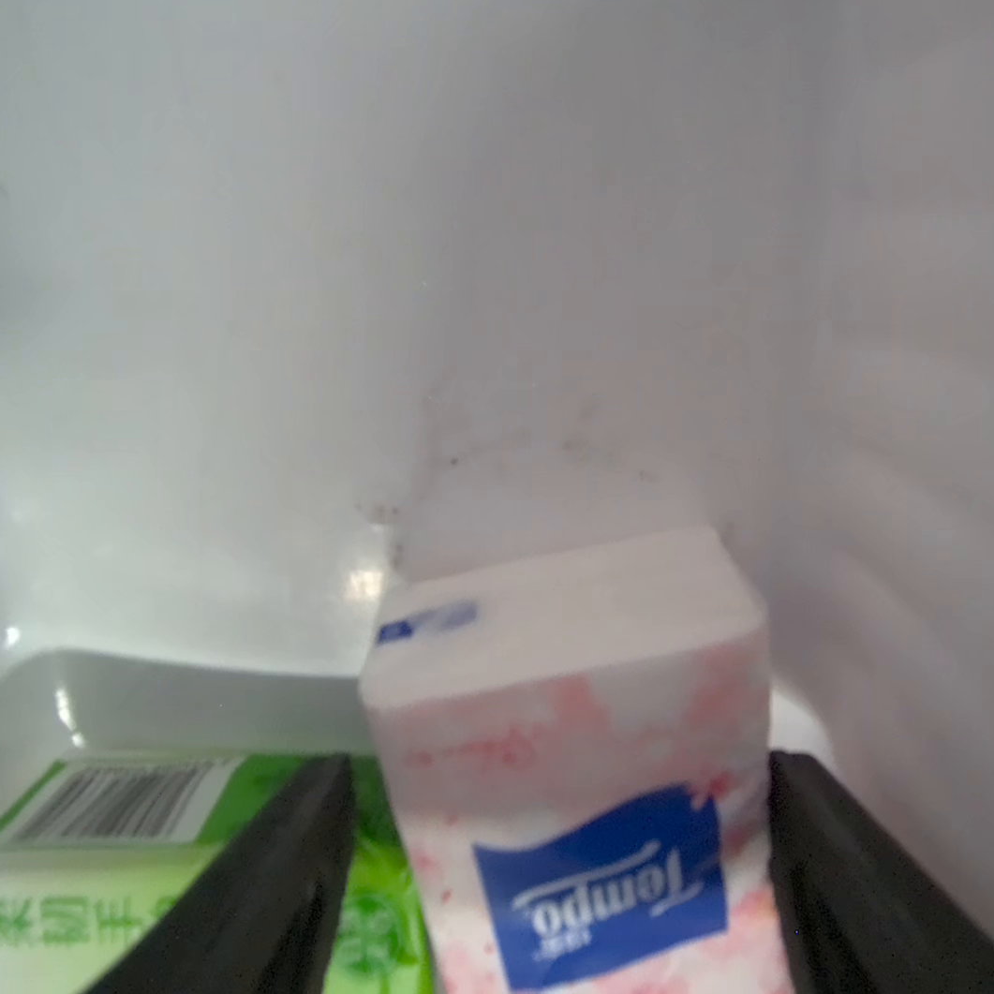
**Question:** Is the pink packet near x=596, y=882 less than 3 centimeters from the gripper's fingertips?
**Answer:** Yep.

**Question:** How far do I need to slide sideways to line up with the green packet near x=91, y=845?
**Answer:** Close to 2.7 inches to the left.

